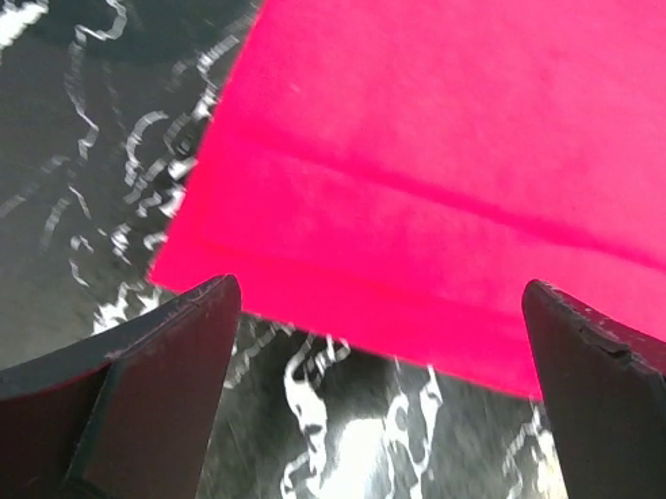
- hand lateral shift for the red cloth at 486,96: 5.8 cm to the right
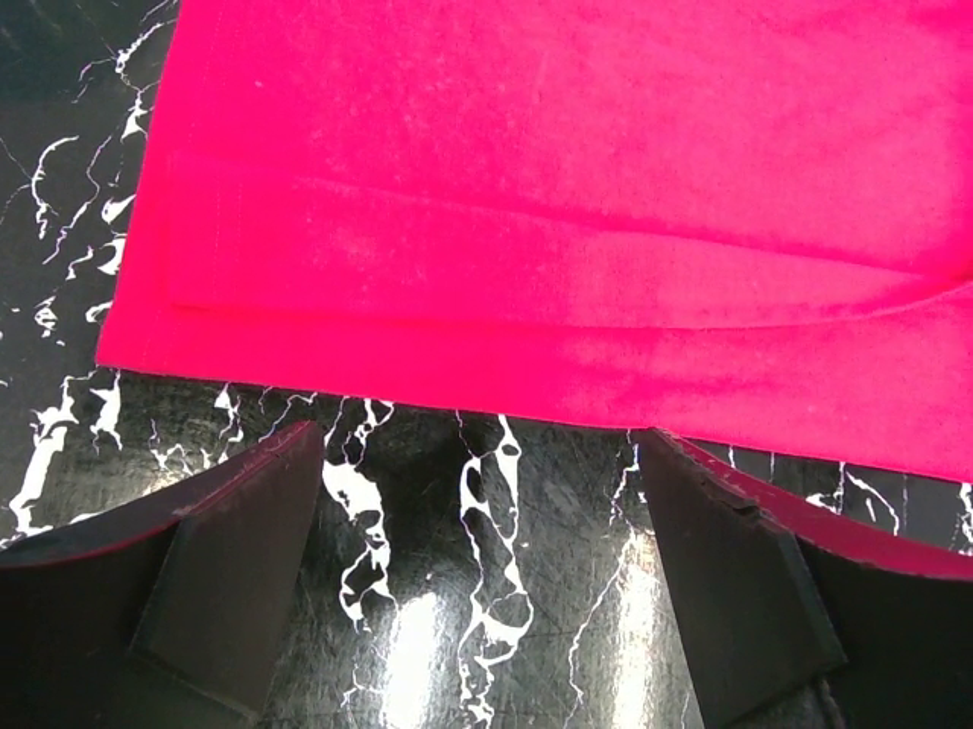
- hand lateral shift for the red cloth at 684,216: 9.5 cm to the right
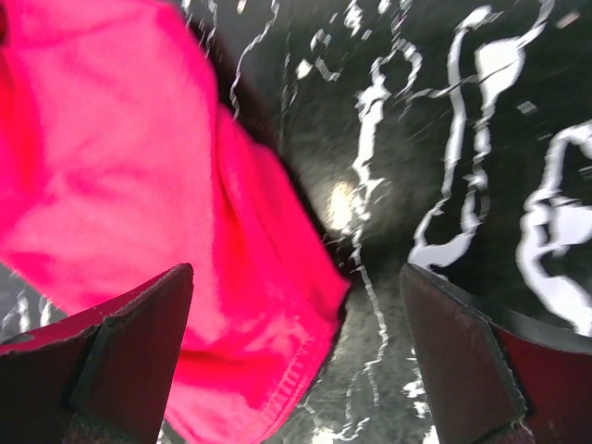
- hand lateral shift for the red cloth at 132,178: 8.8 cm to the left
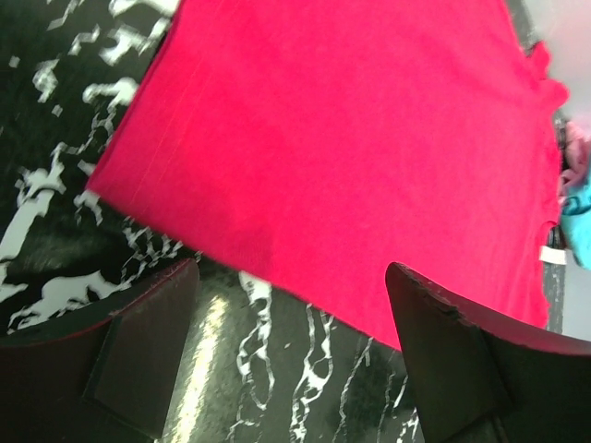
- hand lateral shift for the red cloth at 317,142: 1.3 cm to the right
